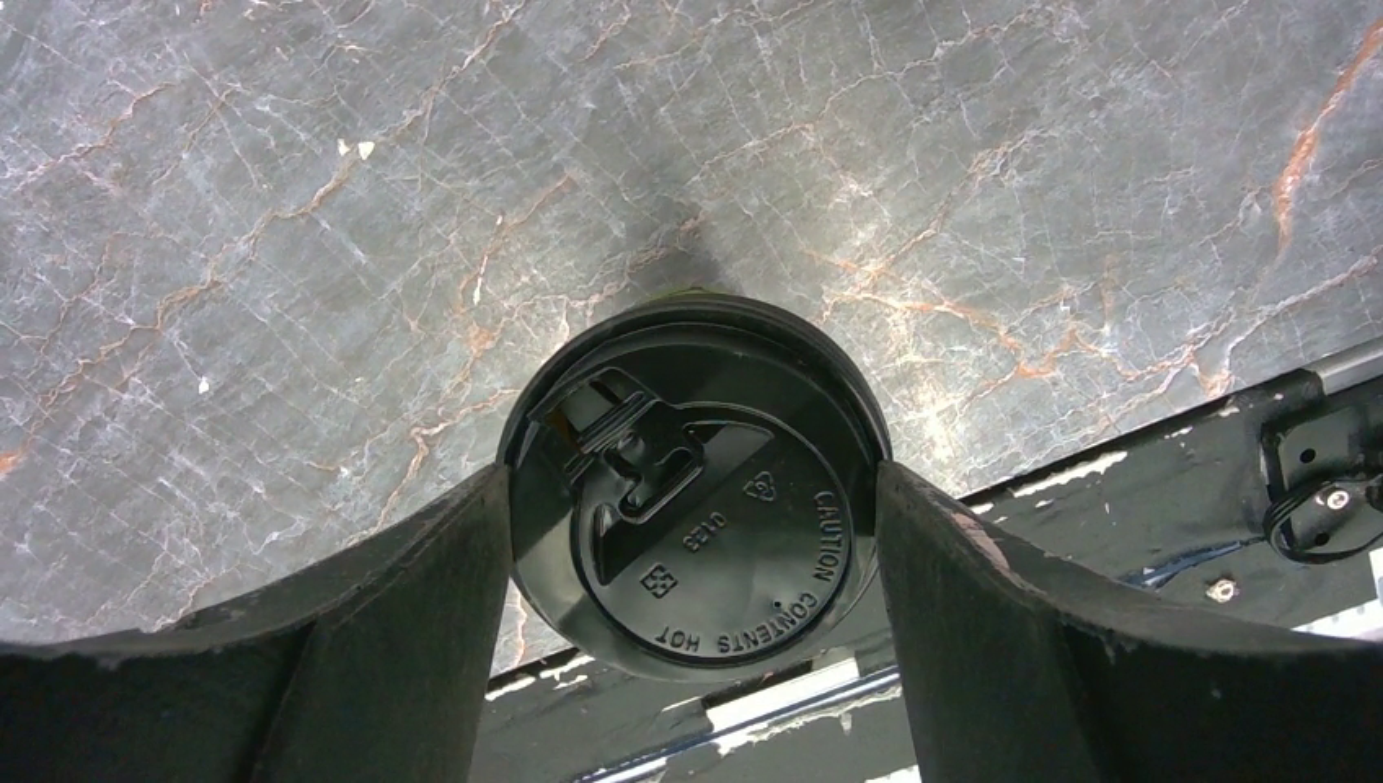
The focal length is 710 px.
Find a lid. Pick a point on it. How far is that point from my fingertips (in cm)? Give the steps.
Where the fingertips would meet: pixel (693, 482), depth ≈ 14.9 cm
Lid: pixel (693, 449), depth ≈ 14.4 cm
Ahead = object depth − fingertip depth = 14.4 − 14.9 = -0.5 cm
Right of the fingertips ≈ 0.0 cm
Down from the fingertips ≈ -0.7 cm
Total distance = √(ahead² + right² + down²) = √((-0.5)² + 0.0² + (-0.7)²) = 0.9 cm
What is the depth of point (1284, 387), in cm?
27.4
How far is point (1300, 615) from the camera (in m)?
0.303
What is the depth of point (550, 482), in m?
0.147
